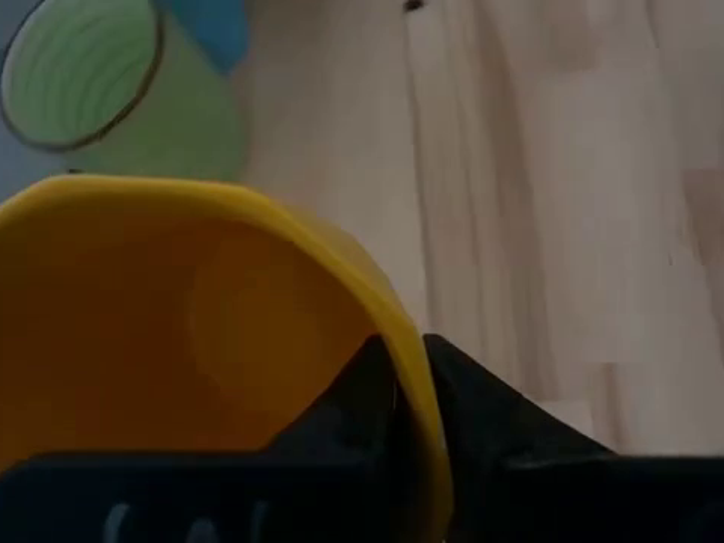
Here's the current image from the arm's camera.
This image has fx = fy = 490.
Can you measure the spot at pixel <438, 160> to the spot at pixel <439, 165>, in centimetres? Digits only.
0.5
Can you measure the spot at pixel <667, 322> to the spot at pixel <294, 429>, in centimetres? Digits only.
37.3
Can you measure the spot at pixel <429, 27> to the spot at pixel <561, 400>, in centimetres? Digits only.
34.9
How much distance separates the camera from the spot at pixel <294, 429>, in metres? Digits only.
0.065
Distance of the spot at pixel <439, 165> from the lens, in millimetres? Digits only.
426
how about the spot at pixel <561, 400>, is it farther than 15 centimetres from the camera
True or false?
True.
